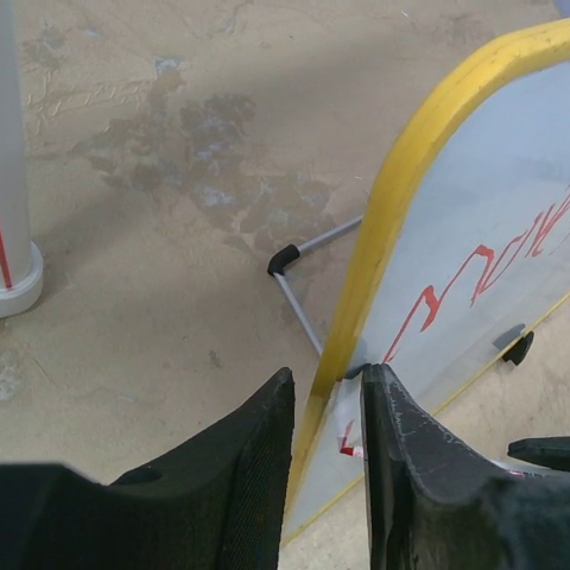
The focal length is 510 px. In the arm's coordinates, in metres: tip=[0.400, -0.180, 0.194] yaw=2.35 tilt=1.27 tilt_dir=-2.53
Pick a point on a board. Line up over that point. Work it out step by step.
Board: at (549, 137)
Spot straight below the gripper: (335, 373)
Gap right in the picture ≈ 0.028 m
Gap up in the picture ≈ 0.051 m
Picture right, in the arm's axes = (cos(yaw), sin(yaw)) = (cos(2.35), sin(2.35)) = (-0.703, 0.711)
Picture up, in the arm's axes = (-sin(yaw), cos(yaw)) = (-0.711, -0.703)
Move = gap right × picture right + gap up × picture up = 0.028 × (-0.703, 0.711) + 0.051 × (-0.711, -0.703) = (-0.056, -0.016) m
New position = tip + move = (0.400, -0.180) + (-0.056, -0.016) = (0.344, -0.196) m
Distance to move = √((-0.056)² + (-0.016)²) = 0.058 m
Lined up before moving (within 0.02 m)? 0.058 ≥ 0.02, so no
